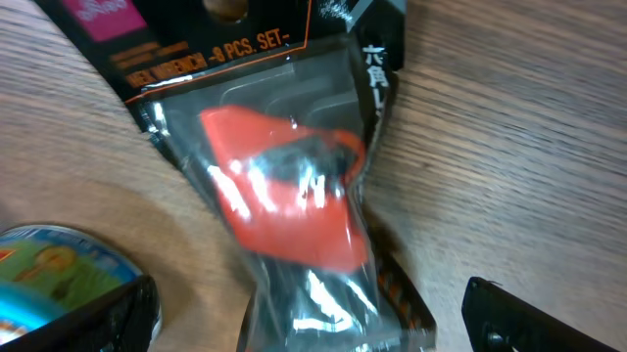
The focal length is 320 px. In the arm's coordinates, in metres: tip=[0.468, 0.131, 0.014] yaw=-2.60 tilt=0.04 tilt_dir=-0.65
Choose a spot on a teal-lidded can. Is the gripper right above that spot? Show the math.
Teal-lidded can: at (62, 268)
Spot straight below the gripper: (309, 291)
Error right in the picture ≈ -0.081 m
Error up in the picture ≈ 0.001 m
Picture right, in the arm's axes = (cos(yaw), sin(yaw)) = (cos(-2.60), sin(-2.60)) = (-0.857, -0.516)
Picture up, in the arm's axes = (-sin(yaw), cos(yaw)) = (0.516, -0.857)
Move = error right * picture right + error up * picture up = -0.081 * (-0.857, -0.516) + 0.001 * (0.516, -0.857) = (0.070, 0.041) m
Goal = tip + move = (0.468, 0.131) + (0.070, 0.041) = (0.538, 0.172) m
Length of the move = sqrt(0.070^2 + 0.041^2) = 0.081 m
Lined up (within 0.02 m)? 0.081 >= 0.02, so no
